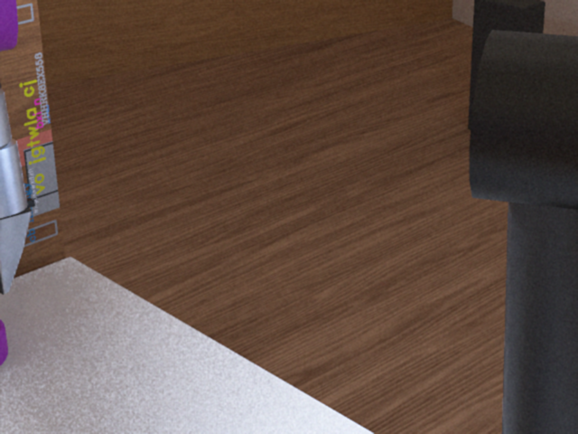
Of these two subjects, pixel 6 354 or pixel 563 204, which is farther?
pixel 6 354

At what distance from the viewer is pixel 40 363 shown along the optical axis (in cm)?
129.0

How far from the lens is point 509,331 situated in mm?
730

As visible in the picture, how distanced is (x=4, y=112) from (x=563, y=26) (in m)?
3.592

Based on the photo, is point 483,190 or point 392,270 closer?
point 483,190

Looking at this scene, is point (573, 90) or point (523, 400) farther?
point (523, 400)

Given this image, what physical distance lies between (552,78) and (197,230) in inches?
100.79

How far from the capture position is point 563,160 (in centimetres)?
60.7

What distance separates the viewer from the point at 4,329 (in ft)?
4.243

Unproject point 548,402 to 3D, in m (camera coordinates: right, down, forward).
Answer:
(0.158, 0.113, 0.735)

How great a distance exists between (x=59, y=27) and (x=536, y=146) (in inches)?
145.55

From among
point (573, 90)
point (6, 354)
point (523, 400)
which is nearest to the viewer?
point (573, 90)

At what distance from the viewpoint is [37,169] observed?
1.481m

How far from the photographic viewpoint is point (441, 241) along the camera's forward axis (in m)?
3.052

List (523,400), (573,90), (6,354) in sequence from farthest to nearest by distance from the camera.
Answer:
1. (6,354)
2. (523,400)
3. (573,90)

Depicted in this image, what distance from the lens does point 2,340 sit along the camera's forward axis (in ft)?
4.196

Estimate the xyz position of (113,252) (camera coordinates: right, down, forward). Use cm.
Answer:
(-44.2, 9.0, 303.0)

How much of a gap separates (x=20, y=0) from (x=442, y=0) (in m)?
3.587

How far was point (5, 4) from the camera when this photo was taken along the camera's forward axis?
2.775 ft

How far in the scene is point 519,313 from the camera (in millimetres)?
709

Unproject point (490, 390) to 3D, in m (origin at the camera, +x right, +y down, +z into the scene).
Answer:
(0.410, 0.351, 2.446)

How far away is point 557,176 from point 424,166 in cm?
288.9

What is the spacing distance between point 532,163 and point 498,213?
261.7cm
